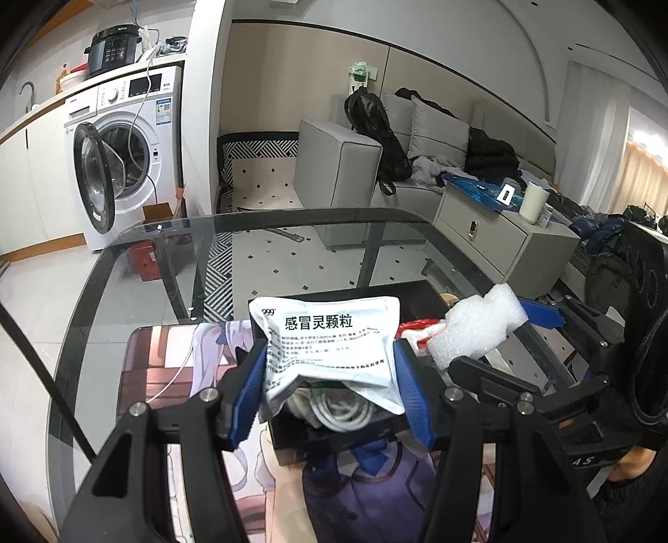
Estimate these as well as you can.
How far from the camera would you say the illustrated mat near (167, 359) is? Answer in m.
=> 0.214 m.
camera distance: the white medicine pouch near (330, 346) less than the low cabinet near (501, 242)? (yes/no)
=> Yes.
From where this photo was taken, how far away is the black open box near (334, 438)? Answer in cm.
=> 13.0 cm.
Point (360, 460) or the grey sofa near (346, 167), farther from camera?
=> The grey sofa near (346, 167).
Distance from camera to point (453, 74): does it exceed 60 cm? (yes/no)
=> Yes.
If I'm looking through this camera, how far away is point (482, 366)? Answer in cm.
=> 11.2 cm.
